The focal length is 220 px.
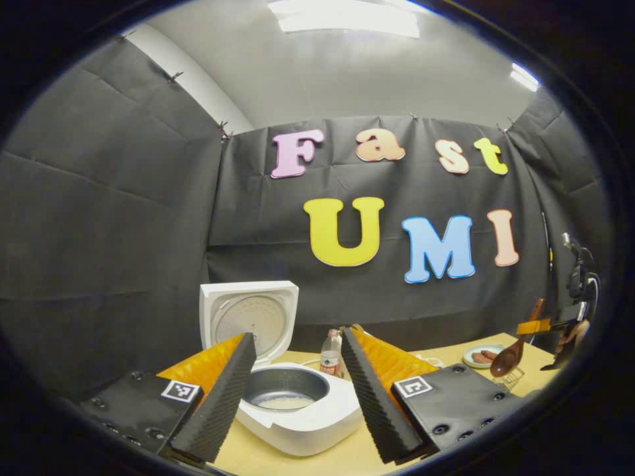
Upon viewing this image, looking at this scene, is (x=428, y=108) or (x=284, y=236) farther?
(x=428, y=108)

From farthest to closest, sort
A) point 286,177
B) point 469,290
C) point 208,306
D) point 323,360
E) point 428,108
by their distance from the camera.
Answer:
point 428,108 → point 286,177 → point 469,290 → point 323,360 → point 208,306

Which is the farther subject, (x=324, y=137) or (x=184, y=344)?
(x=324, y=137)

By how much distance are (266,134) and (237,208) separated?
1.973 feet

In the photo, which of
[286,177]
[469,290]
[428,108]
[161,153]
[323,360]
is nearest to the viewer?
[323,360]

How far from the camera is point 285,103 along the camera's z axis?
2.451 metres

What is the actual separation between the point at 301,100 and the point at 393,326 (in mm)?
3105

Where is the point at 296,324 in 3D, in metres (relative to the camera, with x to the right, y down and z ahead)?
(-0.089, 0.440, 0.871)

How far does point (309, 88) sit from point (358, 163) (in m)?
2.156

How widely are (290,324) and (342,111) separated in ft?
10.193

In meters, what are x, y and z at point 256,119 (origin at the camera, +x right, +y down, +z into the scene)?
(-0.934, -2.201, 2.820)

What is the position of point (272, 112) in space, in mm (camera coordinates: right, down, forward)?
(-625, -2204, 2652)

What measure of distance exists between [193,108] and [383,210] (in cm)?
122.3

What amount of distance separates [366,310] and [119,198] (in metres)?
1.100

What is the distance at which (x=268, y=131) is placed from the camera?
3.881 feet

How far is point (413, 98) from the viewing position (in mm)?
1971

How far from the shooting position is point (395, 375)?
8.0 cm

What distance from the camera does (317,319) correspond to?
862 mm

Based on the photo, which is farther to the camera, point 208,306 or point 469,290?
point 469,290

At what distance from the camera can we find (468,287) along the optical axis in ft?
2.517

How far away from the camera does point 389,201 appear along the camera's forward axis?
3.054ft

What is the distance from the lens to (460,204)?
0.866 meters

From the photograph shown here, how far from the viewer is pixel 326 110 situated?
2531 millimetres
